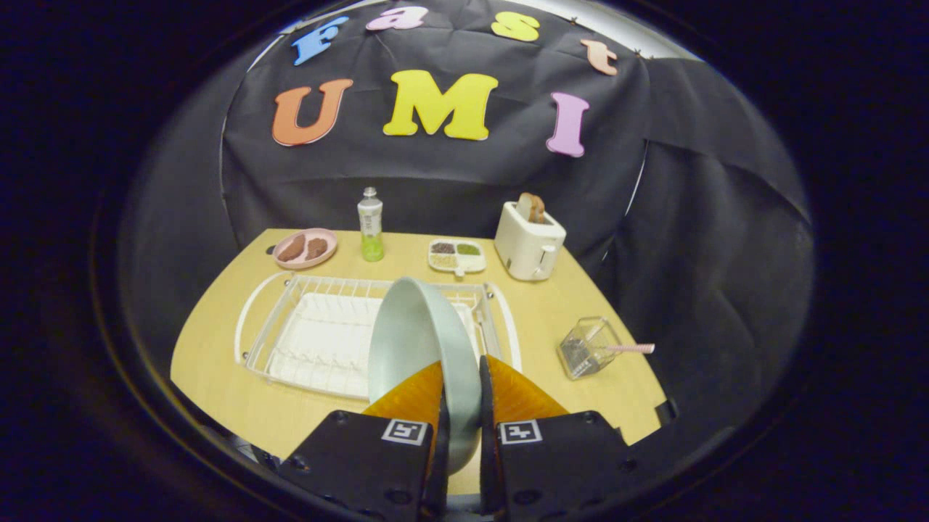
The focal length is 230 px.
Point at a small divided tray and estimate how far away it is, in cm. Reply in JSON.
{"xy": [456, 256], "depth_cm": 67.6}
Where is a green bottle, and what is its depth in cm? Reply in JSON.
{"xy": [370, 226], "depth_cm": 55.9}
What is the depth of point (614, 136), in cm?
68.7
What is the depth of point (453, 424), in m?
0.08
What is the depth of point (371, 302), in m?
0.46
